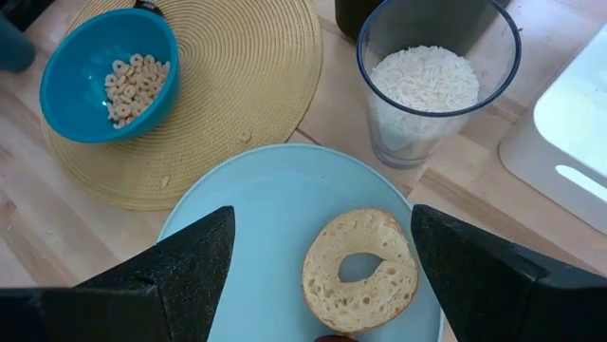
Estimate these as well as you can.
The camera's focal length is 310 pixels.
A gripper closing on the round bread @ (360,271) needs an opening of about 10 cm.
The depth at the round bread @ (360,271) is 28 cm.
